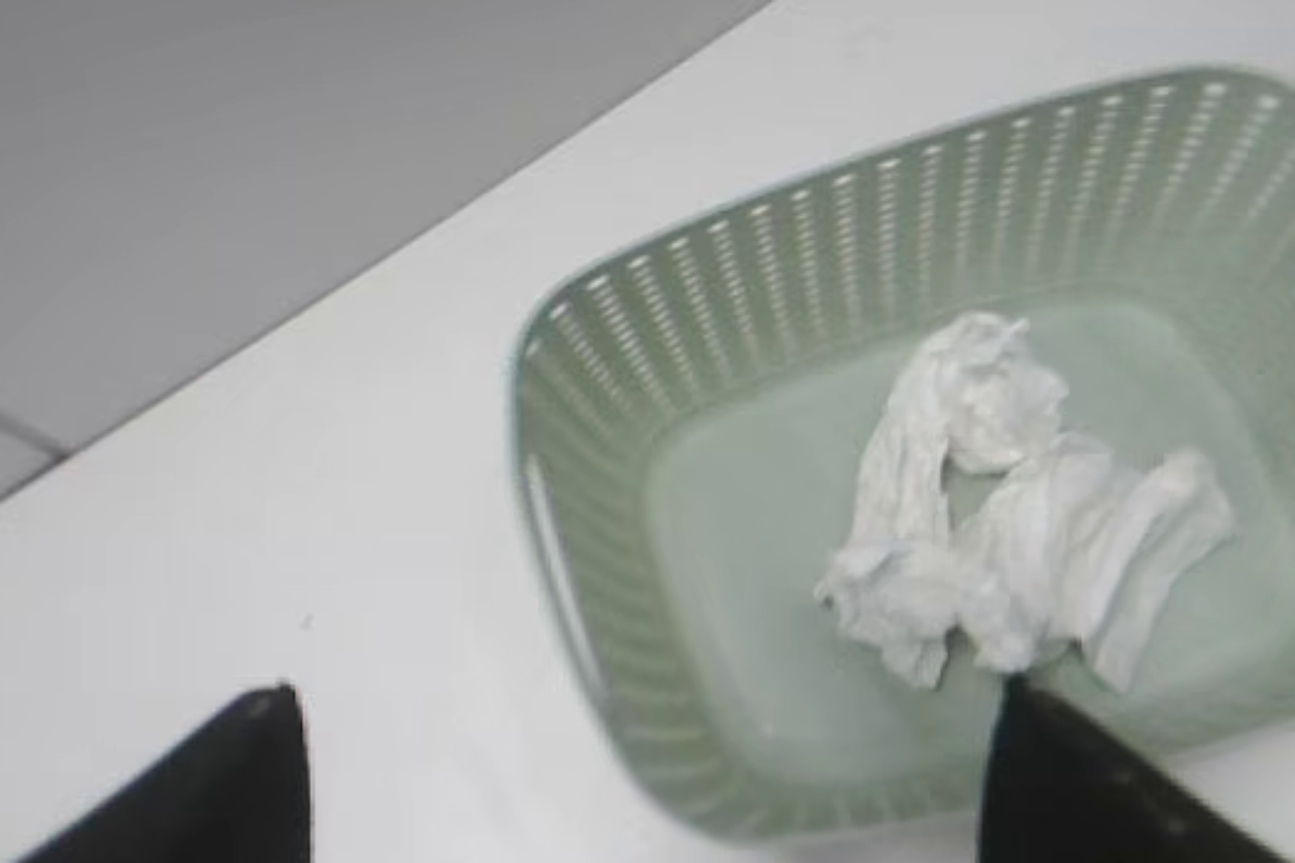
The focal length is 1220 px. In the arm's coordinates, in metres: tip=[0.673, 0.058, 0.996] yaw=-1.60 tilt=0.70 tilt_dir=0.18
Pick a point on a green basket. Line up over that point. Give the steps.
Green basket: pixel (1167, 221)
Spot straight below the gripper: (752, 820)
Gap right in the image ≈ 0.117 m
Gap up in the image ≈ 0.161 m
Image right, in the arm's axes = (cos(yaw), sin(yaw)) = (cos(-1.60), sin(-1.60)) = (-0.029, -1.000)
Image up, in the arm's axes = (-sin(yaw), cos(yaw)) = (1.000, -0.029)
Move = gap right × image right + gap up × image up = 0.117 × (-0.029, -1.000) + 0.161 × (1.000, -0.029) = (0.158, -0.122) m
Goal = tip + move = (0.673, 0.058) + (0.158, -0.122) = (0.831, -0.064) m
Distance to move = √(0.158² + (-0.122)²) = 0.200 m
Lined up to begin with (within 0.02 m)? 0.200 ≥ 0.02, so no
